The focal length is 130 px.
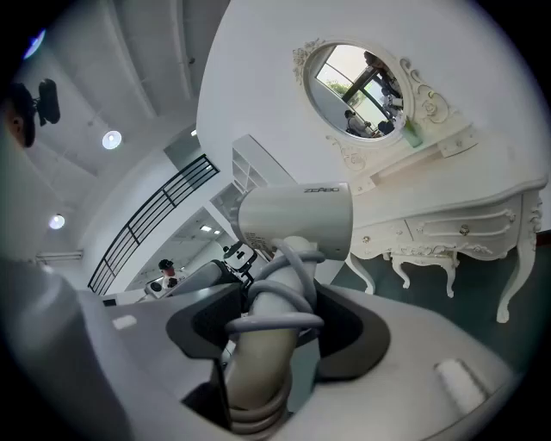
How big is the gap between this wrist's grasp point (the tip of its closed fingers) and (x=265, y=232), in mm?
42

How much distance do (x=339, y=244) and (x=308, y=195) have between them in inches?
1.89

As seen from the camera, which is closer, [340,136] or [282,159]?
[340,136]

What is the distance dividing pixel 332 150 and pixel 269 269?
905 mm

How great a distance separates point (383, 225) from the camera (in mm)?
424

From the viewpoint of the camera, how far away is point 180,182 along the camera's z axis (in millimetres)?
3178

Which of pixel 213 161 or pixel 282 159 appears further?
pixel 213 161

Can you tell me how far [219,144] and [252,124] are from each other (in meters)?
1.315

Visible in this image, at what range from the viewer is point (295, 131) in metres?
0.898

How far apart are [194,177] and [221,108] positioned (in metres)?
2.648

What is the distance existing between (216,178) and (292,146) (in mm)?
2857

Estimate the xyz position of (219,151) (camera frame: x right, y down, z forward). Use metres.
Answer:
(-1.139, -1.370, 2.331)

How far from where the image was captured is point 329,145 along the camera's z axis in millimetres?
751

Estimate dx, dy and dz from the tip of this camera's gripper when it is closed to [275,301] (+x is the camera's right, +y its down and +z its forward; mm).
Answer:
(7, 2, -29)

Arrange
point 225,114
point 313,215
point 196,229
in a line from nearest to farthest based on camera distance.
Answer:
point 313,215
point 225,114
point 196,229

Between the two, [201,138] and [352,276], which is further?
[201,138]

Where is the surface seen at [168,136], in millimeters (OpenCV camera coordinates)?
(-3364, -2588, 2966)

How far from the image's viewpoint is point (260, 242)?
116 mm

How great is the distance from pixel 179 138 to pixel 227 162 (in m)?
2.799

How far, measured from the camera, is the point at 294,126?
87.1 centimetres

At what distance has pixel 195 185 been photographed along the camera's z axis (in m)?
3.300

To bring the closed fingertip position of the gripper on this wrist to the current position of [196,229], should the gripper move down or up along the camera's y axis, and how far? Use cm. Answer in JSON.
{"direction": "down", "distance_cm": 32.5}

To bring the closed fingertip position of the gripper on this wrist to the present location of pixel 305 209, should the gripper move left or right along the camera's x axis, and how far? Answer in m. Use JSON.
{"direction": "right", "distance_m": 0.031}

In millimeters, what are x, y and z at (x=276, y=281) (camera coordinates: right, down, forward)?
(1, 45, 88)

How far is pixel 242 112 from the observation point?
1.101 metres

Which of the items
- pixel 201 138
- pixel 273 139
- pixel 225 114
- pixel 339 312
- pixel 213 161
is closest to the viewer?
pixel 339 312

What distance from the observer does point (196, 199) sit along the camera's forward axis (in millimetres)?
3038
